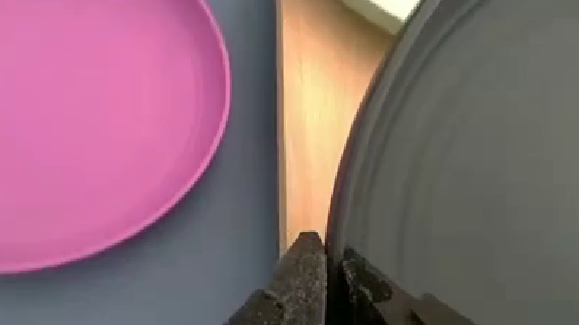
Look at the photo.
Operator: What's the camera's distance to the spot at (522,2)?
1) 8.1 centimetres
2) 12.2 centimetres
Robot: 2)
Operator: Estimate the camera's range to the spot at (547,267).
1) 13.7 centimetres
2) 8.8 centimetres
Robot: 1)
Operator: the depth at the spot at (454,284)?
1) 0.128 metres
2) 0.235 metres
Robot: 1)
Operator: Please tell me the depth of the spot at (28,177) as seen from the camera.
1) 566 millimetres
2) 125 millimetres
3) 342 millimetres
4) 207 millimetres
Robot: 4)
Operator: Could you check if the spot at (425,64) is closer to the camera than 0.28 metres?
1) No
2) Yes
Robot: 2)
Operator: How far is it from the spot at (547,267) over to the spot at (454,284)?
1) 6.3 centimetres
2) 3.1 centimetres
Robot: 2)
